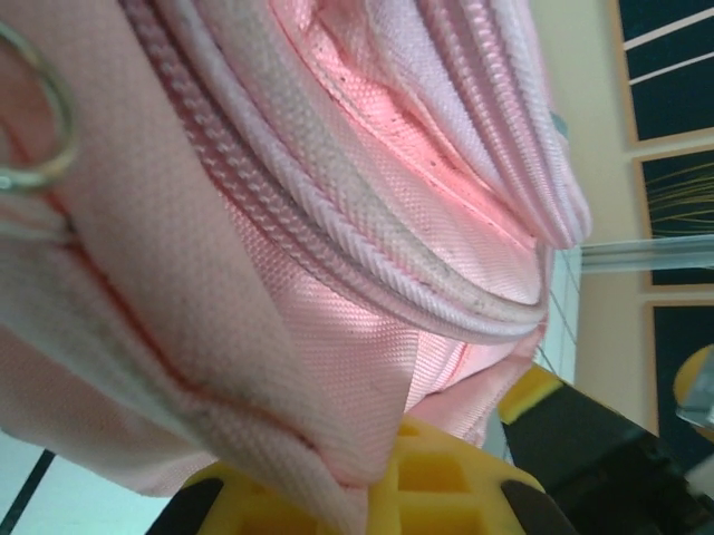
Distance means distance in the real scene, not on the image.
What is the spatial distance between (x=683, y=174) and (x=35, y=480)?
84.1 centimetres

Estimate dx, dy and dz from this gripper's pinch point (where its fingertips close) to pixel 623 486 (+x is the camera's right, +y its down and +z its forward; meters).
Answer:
(0.110, 0.056, 0.088)

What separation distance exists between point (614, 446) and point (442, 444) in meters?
0.15

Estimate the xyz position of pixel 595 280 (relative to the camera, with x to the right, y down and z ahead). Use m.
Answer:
(0.472, 0.020, 0.862)

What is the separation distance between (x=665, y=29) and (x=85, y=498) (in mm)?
685

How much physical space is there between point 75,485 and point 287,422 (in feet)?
0.37

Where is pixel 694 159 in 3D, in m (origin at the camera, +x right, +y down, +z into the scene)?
(0.505, -0.164, 0.649)

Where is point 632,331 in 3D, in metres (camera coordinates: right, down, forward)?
(0.493, 0.109, 0.778)

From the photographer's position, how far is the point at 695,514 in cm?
16.5

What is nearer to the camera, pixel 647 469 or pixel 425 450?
pixel 425 450

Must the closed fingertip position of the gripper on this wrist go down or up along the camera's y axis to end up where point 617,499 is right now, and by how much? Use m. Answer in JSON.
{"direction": "down", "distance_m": 0.061}

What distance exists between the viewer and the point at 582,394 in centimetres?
19.9

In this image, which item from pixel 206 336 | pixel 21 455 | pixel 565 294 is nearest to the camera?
pixel 206 336

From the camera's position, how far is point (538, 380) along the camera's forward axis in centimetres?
20.9

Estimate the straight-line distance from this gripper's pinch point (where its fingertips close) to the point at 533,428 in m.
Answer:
0.14

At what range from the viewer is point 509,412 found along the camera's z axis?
0.691 ft

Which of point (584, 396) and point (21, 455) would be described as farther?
point (584, 396)

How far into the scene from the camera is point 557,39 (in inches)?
21.66

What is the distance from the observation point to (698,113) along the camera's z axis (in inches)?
23.17

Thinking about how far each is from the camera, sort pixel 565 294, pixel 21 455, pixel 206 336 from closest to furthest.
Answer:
1. pixel 206 336
2. pixel 21 455
3. pixel 565 294

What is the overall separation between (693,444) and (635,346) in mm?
170

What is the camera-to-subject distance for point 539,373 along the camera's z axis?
0.689 feet

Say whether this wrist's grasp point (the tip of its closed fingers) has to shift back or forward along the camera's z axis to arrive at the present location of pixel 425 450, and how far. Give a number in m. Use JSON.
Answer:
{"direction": "back", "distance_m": 0.021}

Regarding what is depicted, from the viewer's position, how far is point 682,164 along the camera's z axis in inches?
26.05

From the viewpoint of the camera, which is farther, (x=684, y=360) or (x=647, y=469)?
(x=684, y=360)

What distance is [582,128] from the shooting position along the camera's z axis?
0.65 metres
